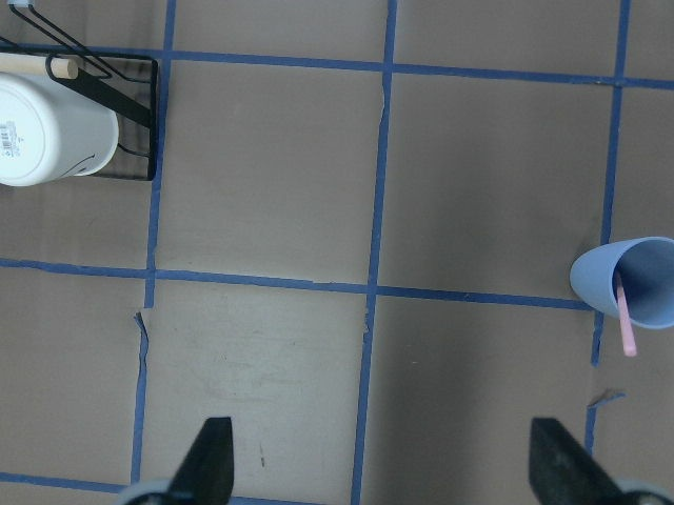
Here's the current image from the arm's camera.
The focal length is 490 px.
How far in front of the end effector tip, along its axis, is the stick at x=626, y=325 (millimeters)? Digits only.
252
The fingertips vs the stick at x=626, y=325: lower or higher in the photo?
lower
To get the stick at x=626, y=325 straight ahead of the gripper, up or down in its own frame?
down
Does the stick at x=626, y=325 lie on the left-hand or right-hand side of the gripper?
right
